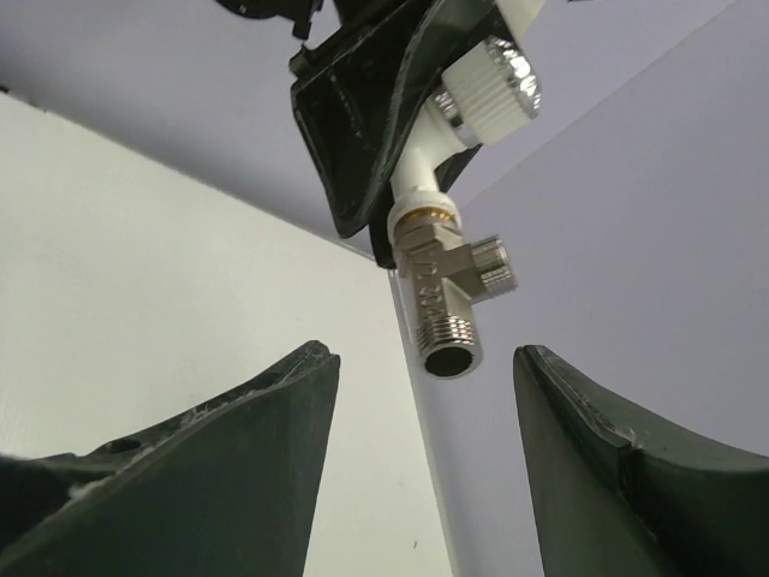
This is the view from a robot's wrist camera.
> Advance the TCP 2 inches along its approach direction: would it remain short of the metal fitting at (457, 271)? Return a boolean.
False
